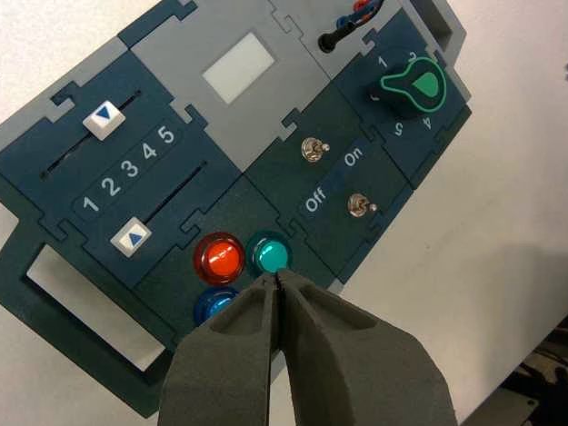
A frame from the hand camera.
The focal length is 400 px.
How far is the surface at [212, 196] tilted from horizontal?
Approx. 1°.
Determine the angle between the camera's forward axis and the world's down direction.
Approx. 28°.
